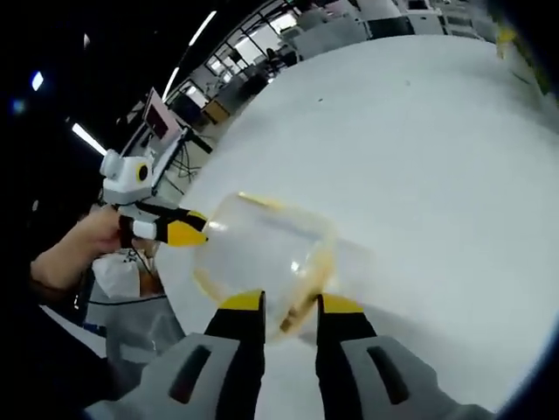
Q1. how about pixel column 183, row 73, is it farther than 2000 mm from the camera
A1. Yep.

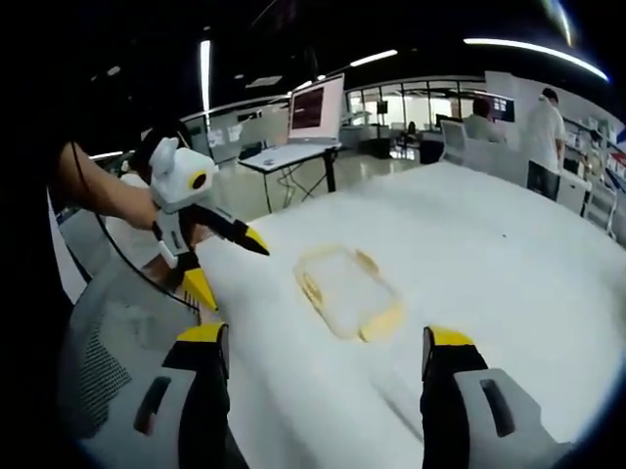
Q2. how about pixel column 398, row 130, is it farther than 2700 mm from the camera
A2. Yep.

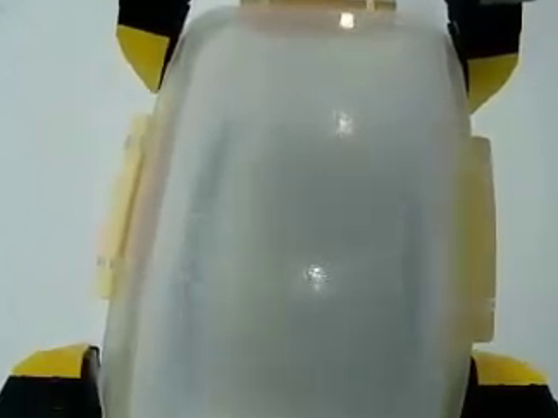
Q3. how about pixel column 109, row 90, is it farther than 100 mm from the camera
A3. Yep.

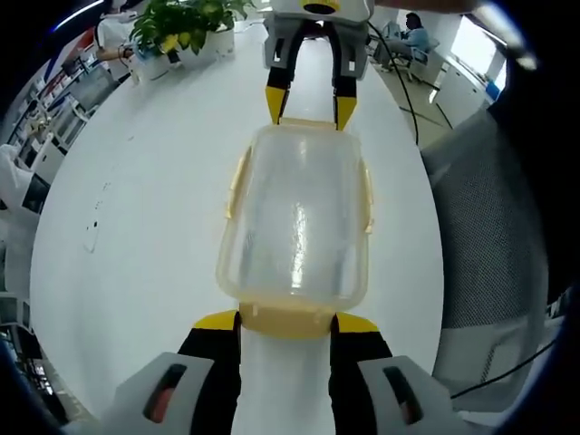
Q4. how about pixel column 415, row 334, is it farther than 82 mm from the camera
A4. Yep.

